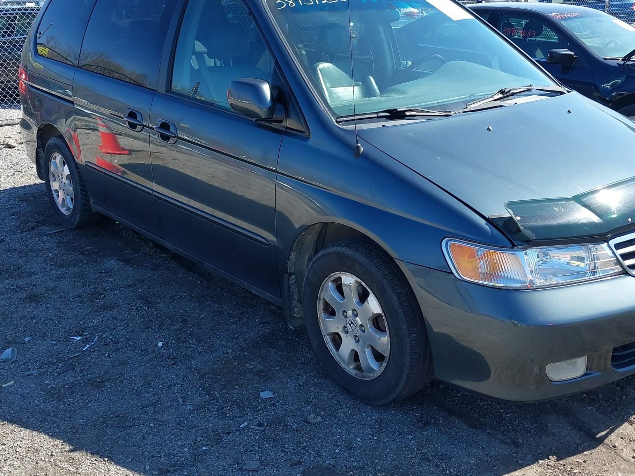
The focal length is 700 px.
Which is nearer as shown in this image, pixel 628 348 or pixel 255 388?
pixel 628 348

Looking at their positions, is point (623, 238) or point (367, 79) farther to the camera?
point (367, 79)

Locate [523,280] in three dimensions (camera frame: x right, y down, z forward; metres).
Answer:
(0.80, 0.16, 2.70)

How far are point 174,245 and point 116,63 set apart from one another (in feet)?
4.18

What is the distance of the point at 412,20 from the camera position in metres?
4.10

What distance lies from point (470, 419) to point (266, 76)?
1951mm

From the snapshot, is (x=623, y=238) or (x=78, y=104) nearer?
(x=623, y=238)

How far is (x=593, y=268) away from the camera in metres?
2.76

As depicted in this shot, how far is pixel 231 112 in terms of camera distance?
3725 millimetres

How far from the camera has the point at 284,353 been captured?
3.85m

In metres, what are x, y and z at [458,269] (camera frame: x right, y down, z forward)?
(0.56, 0.13, 2.76)

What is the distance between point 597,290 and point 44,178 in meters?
4.80

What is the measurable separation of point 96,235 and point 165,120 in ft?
6.35

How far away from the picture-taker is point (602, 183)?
3.00m

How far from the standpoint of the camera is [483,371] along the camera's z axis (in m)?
2.83

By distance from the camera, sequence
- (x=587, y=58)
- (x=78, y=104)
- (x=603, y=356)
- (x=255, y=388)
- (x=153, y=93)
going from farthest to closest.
(x=587, y=58), (x=78, y=104), (x=153, y=93), (x=255, y=388), (x=603, y=356)

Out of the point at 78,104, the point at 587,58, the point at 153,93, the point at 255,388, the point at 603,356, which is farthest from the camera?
the point at 587,58

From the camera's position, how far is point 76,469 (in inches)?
118

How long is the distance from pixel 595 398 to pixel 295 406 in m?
1.43

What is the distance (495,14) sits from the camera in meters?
7.77

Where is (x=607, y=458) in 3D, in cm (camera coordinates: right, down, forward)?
(121, 92, 291)

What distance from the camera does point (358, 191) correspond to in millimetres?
3073

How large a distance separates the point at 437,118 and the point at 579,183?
2.57ft
